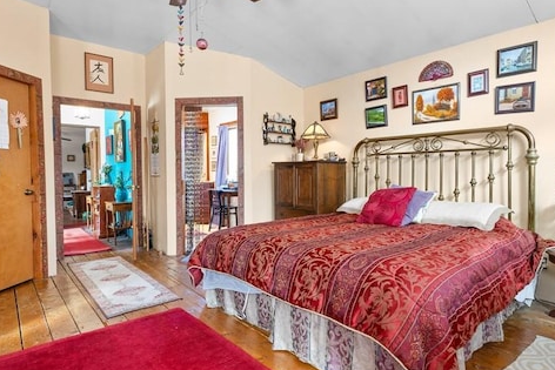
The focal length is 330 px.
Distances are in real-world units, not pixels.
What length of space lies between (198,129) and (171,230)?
158 cm

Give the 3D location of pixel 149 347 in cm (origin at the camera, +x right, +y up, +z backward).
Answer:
(-77, -98, -206)

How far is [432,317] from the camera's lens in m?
1.30

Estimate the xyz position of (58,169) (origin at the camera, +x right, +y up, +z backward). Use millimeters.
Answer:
(-2599, 184, -4086)

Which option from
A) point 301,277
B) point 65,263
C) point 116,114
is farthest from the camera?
point 116,114

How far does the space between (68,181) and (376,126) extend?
32.0 ft

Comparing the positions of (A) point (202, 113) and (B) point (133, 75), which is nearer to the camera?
(B) point (133, 75)

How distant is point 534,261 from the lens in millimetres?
2235

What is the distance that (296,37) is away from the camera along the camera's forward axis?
12.0 ft

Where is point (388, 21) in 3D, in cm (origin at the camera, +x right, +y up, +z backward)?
(105, 154, -310)

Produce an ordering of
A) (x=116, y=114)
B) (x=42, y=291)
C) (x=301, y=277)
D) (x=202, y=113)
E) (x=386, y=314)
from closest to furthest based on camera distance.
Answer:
1. (x=386, y=314)
2. (x=301, y=277)
3. (x=42, y=291)
4. (x=116, y=114)
5. (x=202, y=113)

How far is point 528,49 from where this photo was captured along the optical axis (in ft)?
8.82

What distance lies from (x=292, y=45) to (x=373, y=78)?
1015mm

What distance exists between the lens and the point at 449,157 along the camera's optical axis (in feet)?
10.6

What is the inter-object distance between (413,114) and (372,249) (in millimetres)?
2226

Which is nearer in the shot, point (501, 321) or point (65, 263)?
point (501, 321)

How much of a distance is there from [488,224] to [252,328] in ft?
6.06

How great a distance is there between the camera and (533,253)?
7.42 ft

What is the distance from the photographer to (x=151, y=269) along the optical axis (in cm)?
375

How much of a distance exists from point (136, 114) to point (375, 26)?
3304mm

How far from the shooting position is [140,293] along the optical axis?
9.86 ft

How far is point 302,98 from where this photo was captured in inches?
189

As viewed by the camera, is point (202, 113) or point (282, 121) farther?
point (202, 113)
